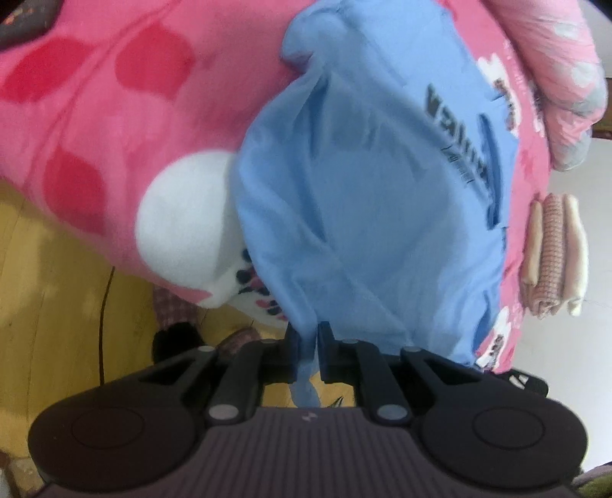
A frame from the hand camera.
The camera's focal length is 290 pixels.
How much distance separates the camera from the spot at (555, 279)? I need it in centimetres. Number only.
50.9
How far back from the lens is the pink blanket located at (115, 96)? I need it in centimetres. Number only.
10.7
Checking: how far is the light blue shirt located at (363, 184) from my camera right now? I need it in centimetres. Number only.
20.8
